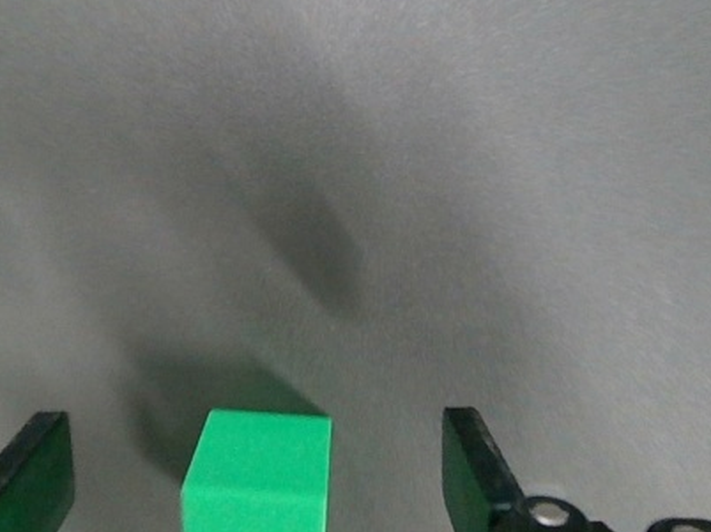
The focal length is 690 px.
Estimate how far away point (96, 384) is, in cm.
18.9
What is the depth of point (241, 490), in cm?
15.7
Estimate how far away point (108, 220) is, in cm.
17.7
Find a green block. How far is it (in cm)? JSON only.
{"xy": [255, 488], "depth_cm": 15.8}
